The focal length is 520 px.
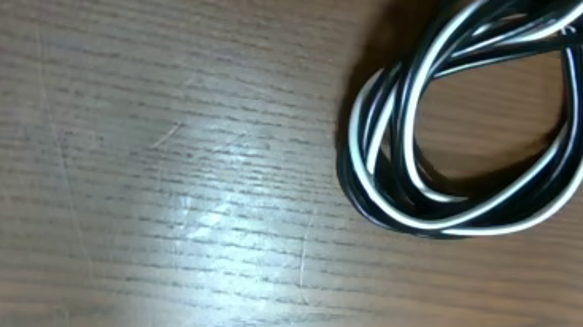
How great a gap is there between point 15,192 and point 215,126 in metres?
0.074

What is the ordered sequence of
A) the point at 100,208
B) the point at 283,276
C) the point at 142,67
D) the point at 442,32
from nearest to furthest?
the point at 442,32, the point at 142,67, the point at 100,208, the point at 283,276

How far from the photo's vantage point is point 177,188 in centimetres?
19.4

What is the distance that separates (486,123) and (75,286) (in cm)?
17.4

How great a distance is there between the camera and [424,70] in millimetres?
155

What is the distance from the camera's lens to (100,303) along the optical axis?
0.215 m

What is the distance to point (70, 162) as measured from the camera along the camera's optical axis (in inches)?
7.27

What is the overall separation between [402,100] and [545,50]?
0.050 meters

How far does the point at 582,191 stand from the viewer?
0.710ft

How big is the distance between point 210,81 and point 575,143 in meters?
0.137

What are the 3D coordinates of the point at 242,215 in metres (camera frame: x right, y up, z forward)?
(-0.019, -0.020, 0.202)

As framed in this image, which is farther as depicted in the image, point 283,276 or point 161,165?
point 283,276

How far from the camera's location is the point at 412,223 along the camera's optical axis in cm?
19.0

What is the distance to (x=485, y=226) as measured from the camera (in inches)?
7.70

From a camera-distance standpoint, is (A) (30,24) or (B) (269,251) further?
(B) (269,251)

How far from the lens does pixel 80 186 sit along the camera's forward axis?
0.189 m

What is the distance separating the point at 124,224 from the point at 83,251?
2.0 cm

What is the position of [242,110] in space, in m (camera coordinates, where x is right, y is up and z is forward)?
(-0.016, 0.018, 0.182)

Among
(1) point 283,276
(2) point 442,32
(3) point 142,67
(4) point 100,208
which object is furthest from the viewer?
(1) point 283,276

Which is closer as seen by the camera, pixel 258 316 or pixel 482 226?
pixel 482 226

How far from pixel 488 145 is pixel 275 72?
3.51 inches

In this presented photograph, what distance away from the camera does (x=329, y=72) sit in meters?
0.179

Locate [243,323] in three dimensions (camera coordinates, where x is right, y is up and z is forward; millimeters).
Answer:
(-21, -72, 229)
